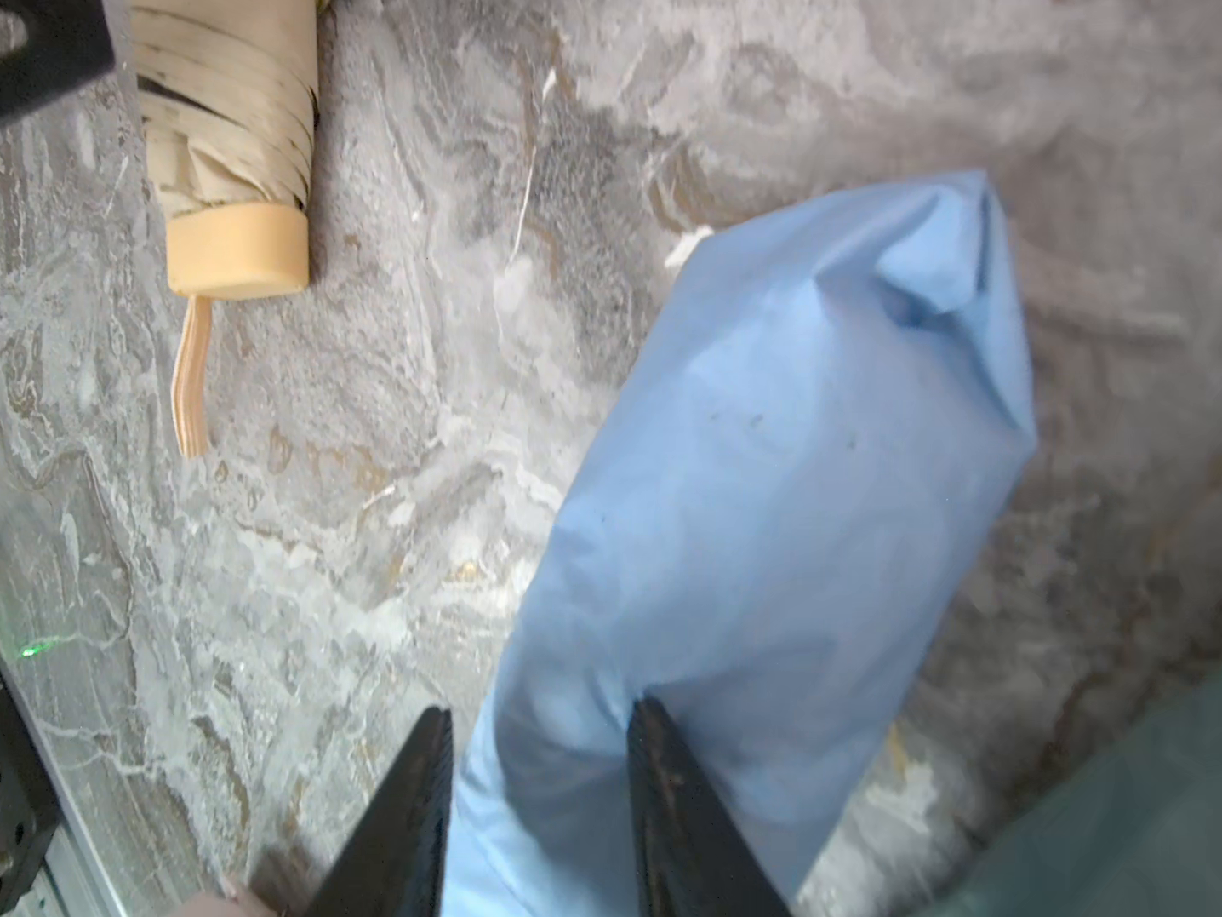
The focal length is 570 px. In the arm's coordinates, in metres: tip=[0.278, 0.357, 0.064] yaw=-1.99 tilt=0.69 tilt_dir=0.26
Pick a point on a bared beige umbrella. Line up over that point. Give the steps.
Bared beige umbrella: pixel (227, 114)
Going straight down, the gripper lands at: (561, 735)
Gap right in the image ≈ -0.122 m
Gap up in the image ≈ 0.139 m
Image right, in the arm's axes = (cos(yaw), sin(yaw)) = (cos(-1.99), sin(-1.99)) = (-0.407, -0.913)
Image up, in the arm's axes = (-sin(yaw), cos(yaw)) = (0.913, -0.407)
Move = gap right × image right + gap up × image up = -0.122 × (-0.407, -0.913) + 0.139 × (0.913, -0.407) = (0.177, 0.055) m
New position = tip + move = (0.278, 0.357) + (0.177, 0.055) = (0.455, 0.412) m
Distance to move = √(0.177² + 0.055²) = 0.185 m
Lined up before the move (within 0.02 m)? 0.185 ≥ 0.02, so no
